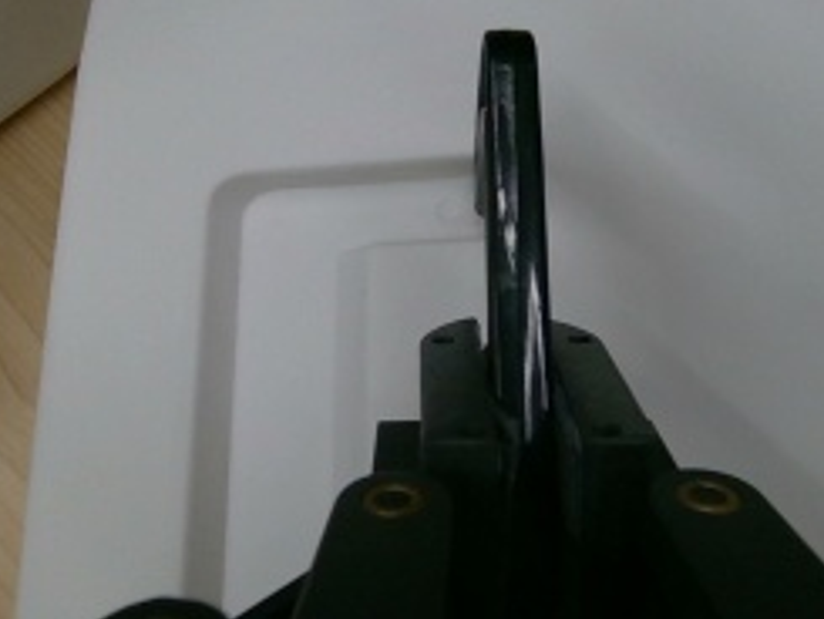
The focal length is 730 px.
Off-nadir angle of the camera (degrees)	16
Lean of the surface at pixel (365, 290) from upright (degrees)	87
